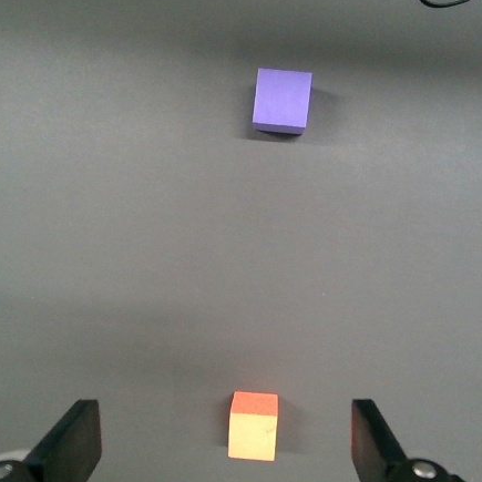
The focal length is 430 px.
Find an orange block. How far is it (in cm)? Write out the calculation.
Pixel: (254, 410)
Opposite edges: (250, 459), (255, 394)
Size in the image = sqrt((255 - 250)**2 + (459 - 394)**2) = 65 px
Real size ~ 8.1 cm
Depth = focal length * real size / size in the image = 430 * 8.1 / 65 = 53.6 cm
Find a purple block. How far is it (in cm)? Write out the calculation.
Pixel: (283, 92)
Opposite edges: (278, 132), (285, 71)
Size in the image = sqrt((285 - 278)**2 + (132 - 71)**2) = 61 px
Real size ~ 6.6 cm
Depth = focal length * real size / size in the image = 430 * 6.6 / 61 = 46.5 cm
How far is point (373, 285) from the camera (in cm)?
56.4
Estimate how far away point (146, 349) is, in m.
0.599
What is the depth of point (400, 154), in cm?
53.7
